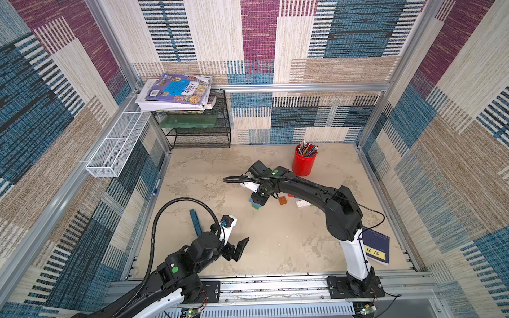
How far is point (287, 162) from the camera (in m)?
1.151
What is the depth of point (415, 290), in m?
0.757
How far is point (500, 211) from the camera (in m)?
0.551
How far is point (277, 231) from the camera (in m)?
0.897
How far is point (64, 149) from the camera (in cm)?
59.7
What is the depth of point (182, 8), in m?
0.721
